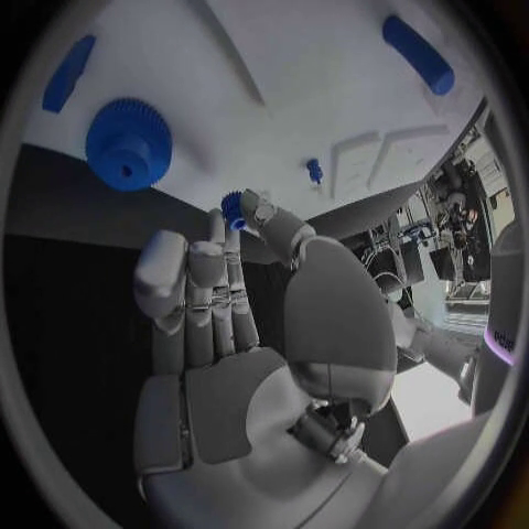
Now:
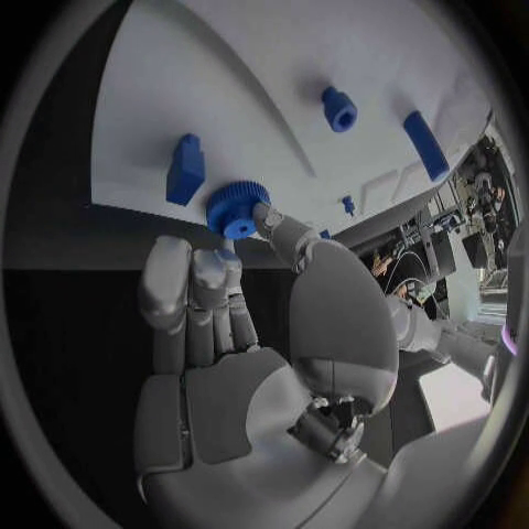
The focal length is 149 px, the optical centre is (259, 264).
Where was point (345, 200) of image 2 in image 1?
[310, 163]
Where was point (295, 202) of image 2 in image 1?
[240, 150]
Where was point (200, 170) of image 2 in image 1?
moved
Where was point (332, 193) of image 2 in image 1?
[293, 148]
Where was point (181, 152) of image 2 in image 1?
moved
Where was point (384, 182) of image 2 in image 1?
[361, 146]
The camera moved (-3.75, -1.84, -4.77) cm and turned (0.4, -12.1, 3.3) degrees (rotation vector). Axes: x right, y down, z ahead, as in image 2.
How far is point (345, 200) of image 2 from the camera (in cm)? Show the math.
Same point in image 1: (310, 163)
Lens distortion: too large to triangulate
Depth by eye ≈ 16.9 cm
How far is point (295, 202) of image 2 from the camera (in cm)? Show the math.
Same point in image 1: (240, 150)
Lens distortion: too large to triangulate
Depth by eye ≈ 15.9 cm
